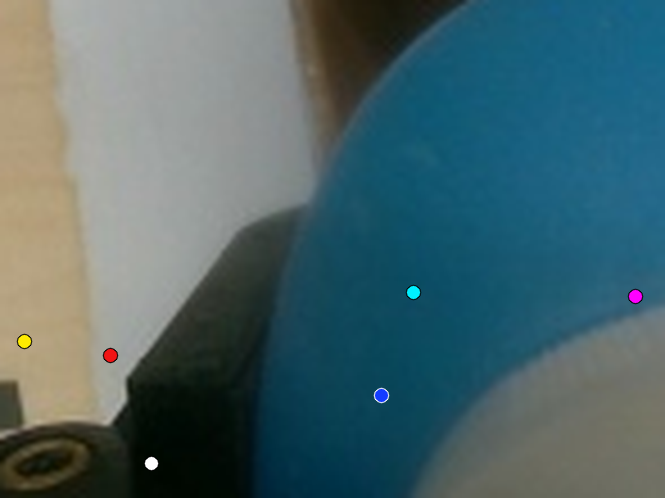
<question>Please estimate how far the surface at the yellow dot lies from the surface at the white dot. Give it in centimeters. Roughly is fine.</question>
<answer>Best guess: 37 centimeters.</answer>
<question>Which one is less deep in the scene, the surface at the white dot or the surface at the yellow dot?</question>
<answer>The surface at the white dot is the nearer one.</answer>
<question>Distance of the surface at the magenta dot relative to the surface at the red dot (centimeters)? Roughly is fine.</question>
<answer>37 centimeters or so.</answer>
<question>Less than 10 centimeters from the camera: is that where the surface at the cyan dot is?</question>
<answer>yep</answer>
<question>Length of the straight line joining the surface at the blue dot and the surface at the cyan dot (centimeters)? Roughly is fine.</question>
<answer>Looks like 1 centimeter.</answer>
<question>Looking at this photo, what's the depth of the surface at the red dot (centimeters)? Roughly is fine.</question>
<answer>I'd say 42 centimeters.</answer>
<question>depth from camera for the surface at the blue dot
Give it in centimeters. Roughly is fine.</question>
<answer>Around 8 centimeters.</answer>
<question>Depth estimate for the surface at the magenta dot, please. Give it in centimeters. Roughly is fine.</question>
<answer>It's roughly 7 centimeters from the lens.</answer>
